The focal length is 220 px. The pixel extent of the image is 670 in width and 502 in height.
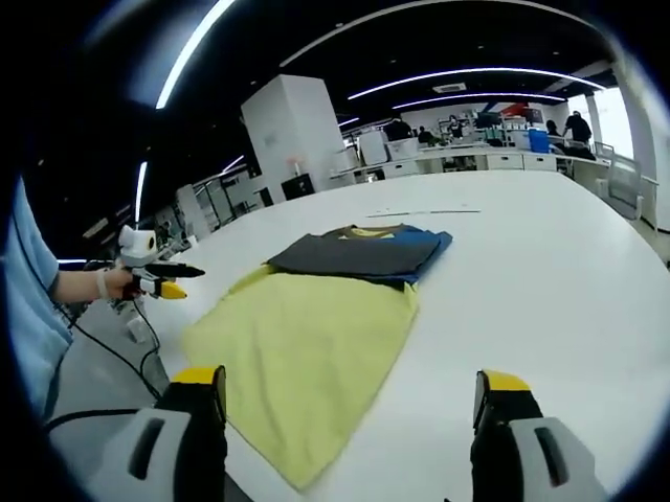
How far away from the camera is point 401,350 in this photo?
188mm

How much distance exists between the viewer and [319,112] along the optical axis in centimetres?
247.6

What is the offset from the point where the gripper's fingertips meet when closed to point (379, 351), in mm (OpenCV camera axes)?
(19, 22, 62)

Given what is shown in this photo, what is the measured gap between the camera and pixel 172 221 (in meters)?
4.37

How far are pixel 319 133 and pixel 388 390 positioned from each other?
3046 millimetres

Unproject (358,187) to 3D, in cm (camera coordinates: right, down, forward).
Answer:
(6.1, -40.5, 107.0)

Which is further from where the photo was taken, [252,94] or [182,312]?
[252,94]

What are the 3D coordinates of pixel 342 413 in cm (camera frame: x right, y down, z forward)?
(-0.3, 11.2, 14.3)

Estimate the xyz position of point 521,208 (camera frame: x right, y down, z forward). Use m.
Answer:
(0.394, -0.132, 0.368)

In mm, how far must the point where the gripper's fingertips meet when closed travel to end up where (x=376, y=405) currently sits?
56

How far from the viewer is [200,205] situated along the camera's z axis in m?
4.80

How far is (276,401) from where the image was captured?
16.5cm

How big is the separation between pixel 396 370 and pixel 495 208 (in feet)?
1.44

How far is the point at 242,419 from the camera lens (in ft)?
0.50

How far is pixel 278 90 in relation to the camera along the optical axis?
2116mm

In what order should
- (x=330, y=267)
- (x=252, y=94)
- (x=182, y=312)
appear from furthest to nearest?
(x=252, y=94) → (x=182, y=312) → (x=330, y=267)

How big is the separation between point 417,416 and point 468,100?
6.67 m

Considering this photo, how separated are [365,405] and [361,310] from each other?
11.7 cm

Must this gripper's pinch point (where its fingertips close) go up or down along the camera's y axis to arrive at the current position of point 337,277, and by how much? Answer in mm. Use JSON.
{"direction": "up", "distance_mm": 40}

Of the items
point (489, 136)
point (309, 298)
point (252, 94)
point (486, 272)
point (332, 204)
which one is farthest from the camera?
point (489, 136)

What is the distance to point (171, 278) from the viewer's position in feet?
1.04

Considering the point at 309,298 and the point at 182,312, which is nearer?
the point at 309,298

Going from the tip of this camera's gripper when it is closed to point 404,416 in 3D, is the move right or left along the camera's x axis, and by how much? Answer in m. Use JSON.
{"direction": "right", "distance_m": 0.031}

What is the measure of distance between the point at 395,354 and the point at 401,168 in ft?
7.40

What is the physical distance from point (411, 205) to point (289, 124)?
258.3 centimetres

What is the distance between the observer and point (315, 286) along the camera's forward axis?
32.7cm

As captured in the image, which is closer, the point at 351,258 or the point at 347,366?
the point at 347,366
